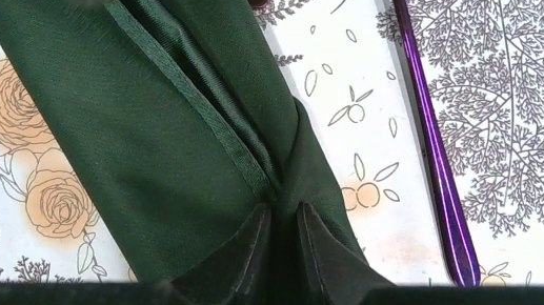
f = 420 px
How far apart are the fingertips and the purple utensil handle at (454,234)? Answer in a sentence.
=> From the end effector fingertips to the purple utensil handle at (454,234) it is 66 mm.
